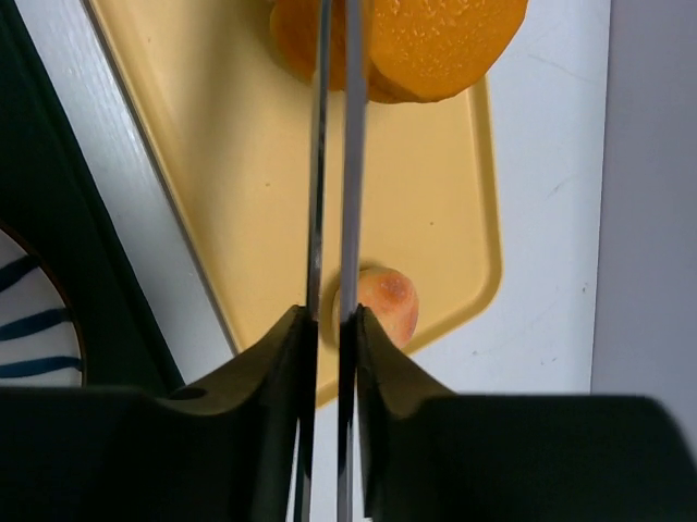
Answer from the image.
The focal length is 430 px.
Looking through the camera, the surface at 555,100 is about 345 mm away.
Seen from the camera, the surface at 60,59 lies at a depth of 188 mm.
The range from the camera to the surface at 547,49 is 325 mm.
The distance between the lens and the surface at 21,251 is 184 mm.
From where the picture was taken, the surface at 81,272 is about 197 mm away.
Measured from the camera, the farther of the surface at 142,21 and the surface at 631,173 is the surface at 631,173.
